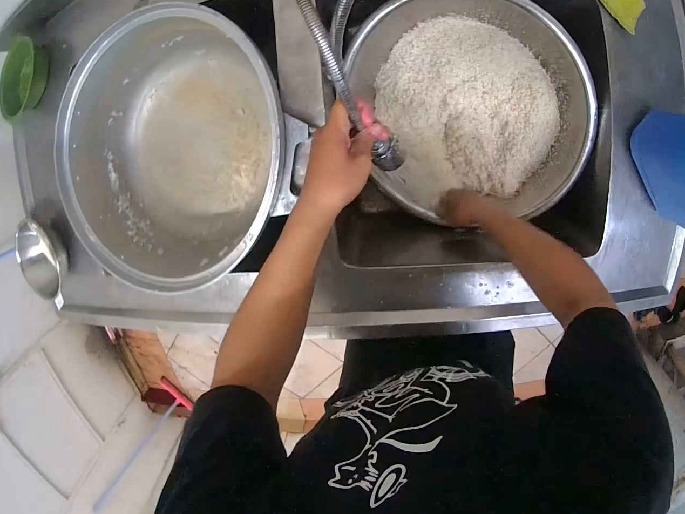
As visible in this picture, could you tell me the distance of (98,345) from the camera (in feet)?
5.127

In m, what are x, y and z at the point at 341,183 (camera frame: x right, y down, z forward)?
(-0.001, -0.076, 0.337)

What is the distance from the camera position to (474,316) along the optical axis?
514 millimetres

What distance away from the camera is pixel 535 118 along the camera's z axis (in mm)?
517

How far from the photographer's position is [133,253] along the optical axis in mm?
576

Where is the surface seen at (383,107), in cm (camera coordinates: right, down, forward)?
(8.3, -30.4, 62.5)

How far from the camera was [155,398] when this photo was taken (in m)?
1.972

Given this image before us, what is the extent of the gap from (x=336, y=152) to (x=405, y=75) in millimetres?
370

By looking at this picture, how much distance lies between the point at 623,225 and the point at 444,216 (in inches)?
14.04

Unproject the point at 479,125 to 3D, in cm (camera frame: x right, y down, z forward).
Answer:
(26.9, -25.9, 57.7)

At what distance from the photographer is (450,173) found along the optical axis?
0.674m

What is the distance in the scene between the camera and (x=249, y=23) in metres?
0.384

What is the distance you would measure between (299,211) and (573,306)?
348mm

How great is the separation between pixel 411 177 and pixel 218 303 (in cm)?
44.9

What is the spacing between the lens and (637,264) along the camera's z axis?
0.448 m

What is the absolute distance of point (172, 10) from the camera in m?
0.335
